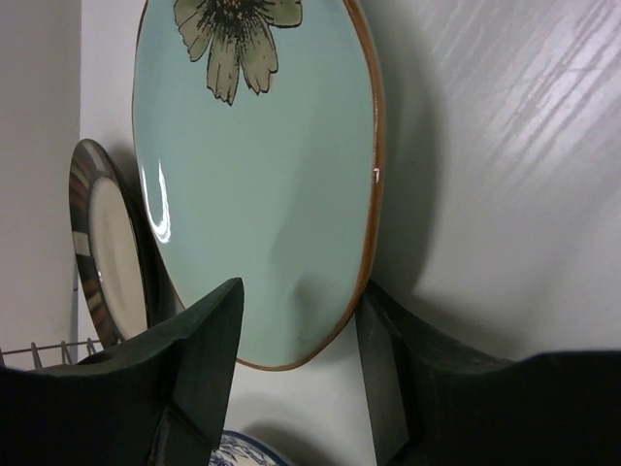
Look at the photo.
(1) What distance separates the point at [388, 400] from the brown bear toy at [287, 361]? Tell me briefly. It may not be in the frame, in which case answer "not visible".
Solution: not visible
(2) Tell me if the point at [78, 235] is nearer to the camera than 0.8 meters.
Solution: yep
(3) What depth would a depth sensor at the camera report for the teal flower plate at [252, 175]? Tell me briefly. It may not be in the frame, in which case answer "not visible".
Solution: The camera is separated from the teal flower plate at [252, 175] by 0.174 meters.
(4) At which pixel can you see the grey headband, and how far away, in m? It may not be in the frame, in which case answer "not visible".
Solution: not visible
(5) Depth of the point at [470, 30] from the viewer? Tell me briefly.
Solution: Along the camera's viewing axis, the point at [470, 30] is 0.107 meters out.
